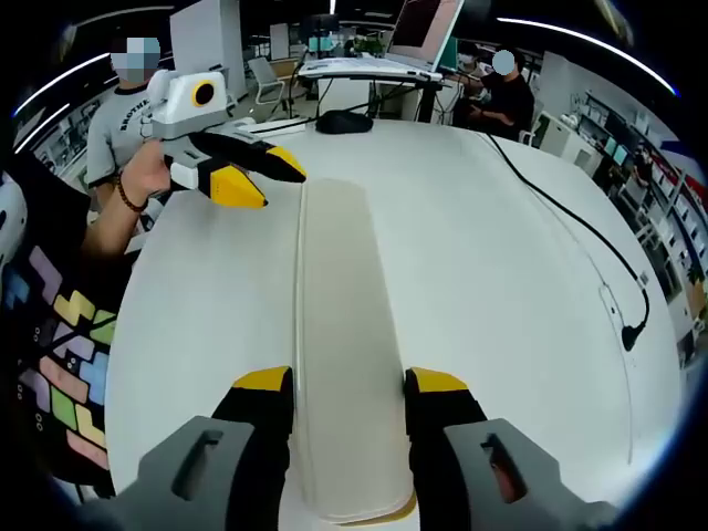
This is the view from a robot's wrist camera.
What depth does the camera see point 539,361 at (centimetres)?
I'd say 13.7 cm.
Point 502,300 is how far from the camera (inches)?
6.8 in.
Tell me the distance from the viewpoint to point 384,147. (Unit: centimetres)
32.7 cm or so.
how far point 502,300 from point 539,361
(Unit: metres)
Just about 0.067 m.
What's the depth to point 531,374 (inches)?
Depth: 5.2 in.
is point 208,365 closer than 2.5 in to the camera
no
